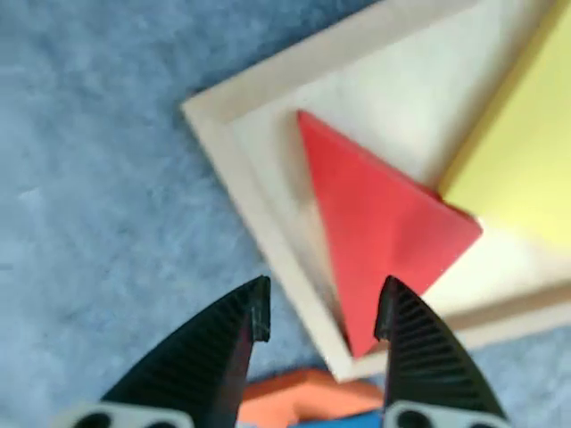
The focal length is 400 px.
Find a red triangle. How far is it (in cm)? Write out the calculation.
Position in the image: (374, 222)
Edge pixels: (326, 235), (452, 206)
Apparent size = √((452 - 326)² + (235 - 206)²) = 129 px
Real size ≈ 4.0 cm
Depth = focal length × real size / apparent size = 400 × 4.0 / 129 = 12.4 cm
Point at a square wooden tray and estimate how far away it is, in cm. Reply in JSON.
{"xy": [259, 205], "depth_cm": 13.3}
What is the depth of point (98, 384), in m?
0.184
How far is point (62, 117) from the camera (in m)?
0.128
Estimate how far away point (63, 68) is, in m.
0.121
